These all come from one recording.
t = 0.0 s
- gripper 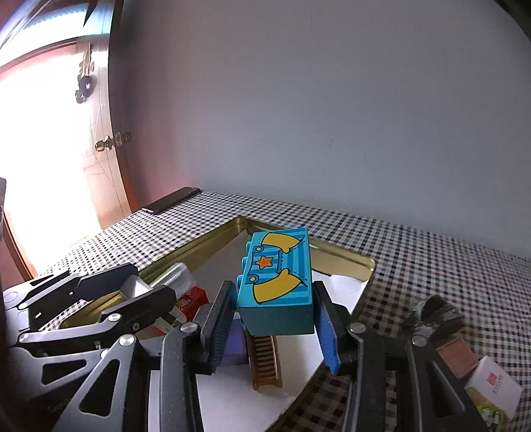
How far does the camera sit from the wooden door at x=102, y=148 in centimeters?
62.0
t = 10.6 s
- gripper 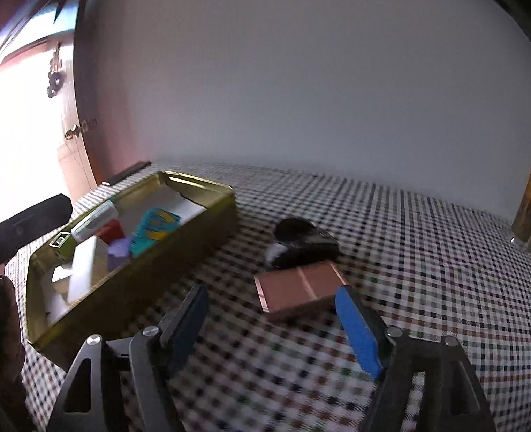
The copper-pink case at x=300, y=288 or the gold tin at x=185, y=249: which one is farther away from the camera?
gold tin
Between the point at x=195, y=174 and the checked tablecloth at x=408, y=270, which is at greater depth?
point at x=195, y=174
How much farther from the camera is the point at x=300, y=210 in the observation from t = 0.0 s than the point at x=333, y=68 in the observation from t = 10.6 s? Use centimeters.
13.0
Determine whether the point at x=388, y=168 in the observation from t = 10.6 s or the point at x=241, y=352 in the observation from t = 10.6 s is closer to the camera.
point at x=241, y=352 in the observation from t = 10.6 s
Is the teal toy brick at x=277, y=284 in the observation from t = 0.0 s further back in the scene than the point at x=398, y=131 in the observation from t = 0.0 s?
no
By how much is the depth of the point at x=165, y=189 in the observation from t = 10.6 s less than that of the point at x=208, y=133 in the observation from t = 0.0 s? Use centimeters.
19.1
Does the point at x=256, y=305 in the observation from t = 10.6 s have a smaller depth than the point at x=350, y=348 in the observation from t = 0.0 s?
no
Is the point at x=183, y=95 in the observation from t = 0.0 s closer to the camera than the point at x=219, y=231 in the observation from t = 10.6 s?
no
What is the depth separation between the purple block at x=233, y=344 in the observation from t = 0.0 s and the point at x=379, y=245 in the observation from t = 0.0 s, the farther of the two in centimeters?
14.3
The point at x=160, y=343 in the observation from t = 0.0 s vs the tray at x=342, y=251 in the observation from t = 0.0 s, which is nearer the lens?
point at x=160, y=343 in the observation from t = 0.0 s
